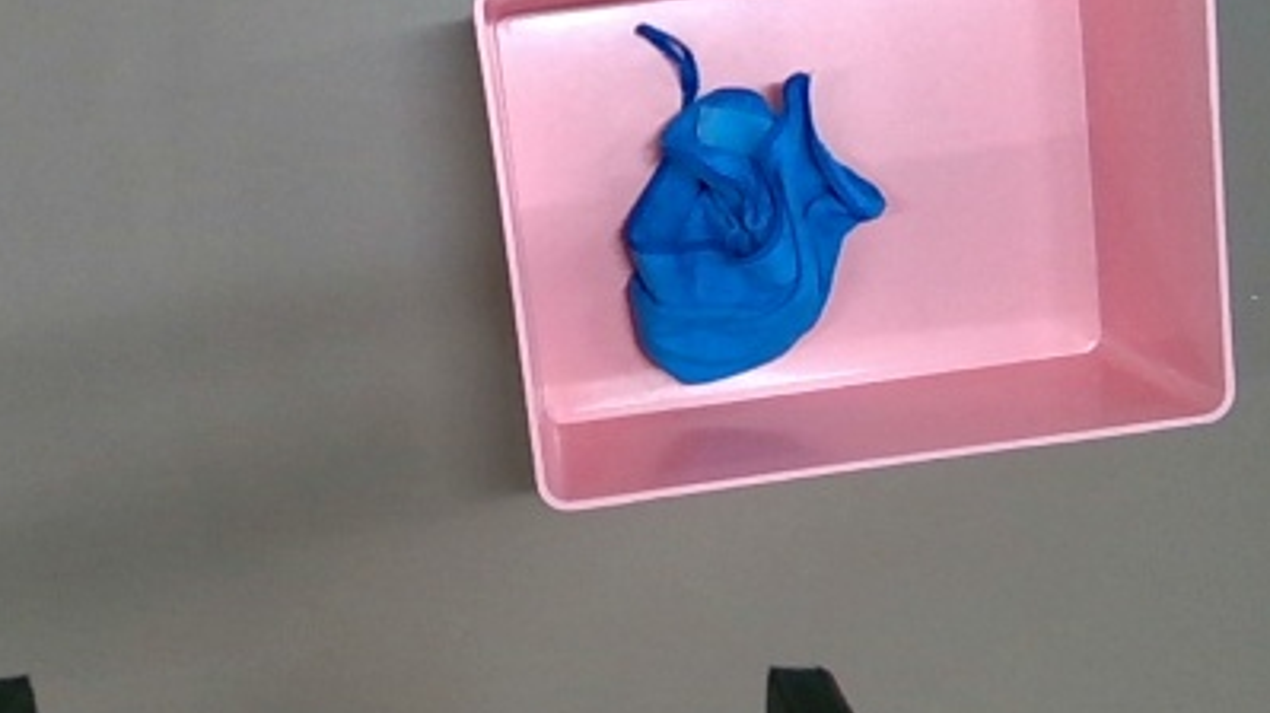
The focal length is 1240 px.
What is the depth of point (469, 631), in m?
0.669
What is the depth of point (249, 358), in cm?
64.6
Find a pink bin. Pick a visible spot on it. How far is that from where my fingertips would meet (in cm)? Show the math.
Where the fingertips would meet: pixel (404, 695), depth ≈ 16.4 cm
Pink bin: pixel (1010, 65), depth ≈ 62.6 cm
Ahead = object depth - fingertip depth = 62.6 - 16.4 = 46.2 cm
Right of the fingertips ≈ 27.9 cm
Down from the fingertips ≈ -15.2 cm
Total distance = sqrt(ahead^2 + right^2 + down^2) = sqrt(46.2^2 + 27.9^2 + (-15.2)^2) = 56.1 cm
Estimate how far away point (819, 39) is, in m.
0.624
